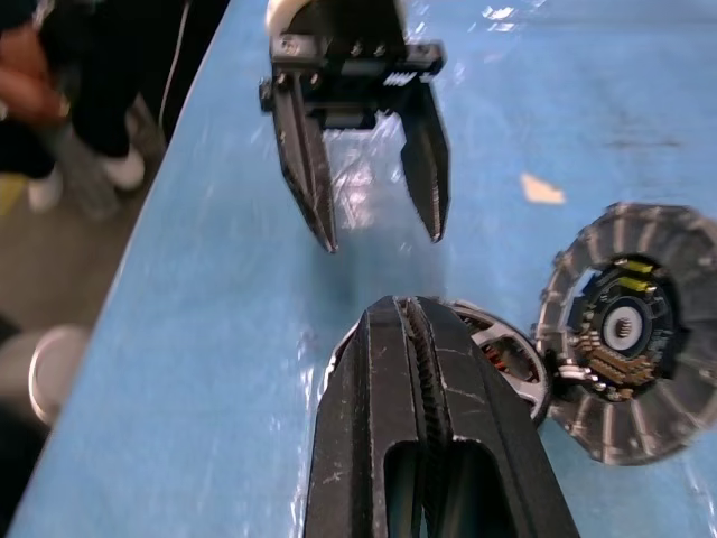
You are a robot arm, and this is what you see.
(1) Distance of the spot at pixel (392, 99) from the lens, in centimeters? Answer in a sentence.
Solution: The spot at pixel (392, 99) is at a depth of 20.7 cm.
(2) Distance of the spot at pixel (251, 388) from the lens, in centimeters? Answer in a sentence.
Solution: The spot at pixel (251, 388) is at a depth of 22.3 cm.
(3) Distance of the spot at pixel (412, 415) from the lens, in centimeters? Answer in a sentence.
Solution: The spot at pixel (412, 415) is at a depth of 6.4 cm.
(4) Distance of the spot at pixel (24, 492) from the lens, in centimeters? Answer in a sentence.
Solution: The spot at pixel (24, 492) is at a depth of 20.5 cm.
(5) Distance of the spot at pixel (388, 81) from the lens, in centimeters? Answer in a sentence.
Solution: The spot at pixel (388, 81) is at a depth of 20.1 cm.
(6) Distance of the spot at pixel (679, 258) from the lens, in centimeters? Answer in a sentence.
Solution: The spot at pixel (679, 258) is at a depth of 14.2 cm.
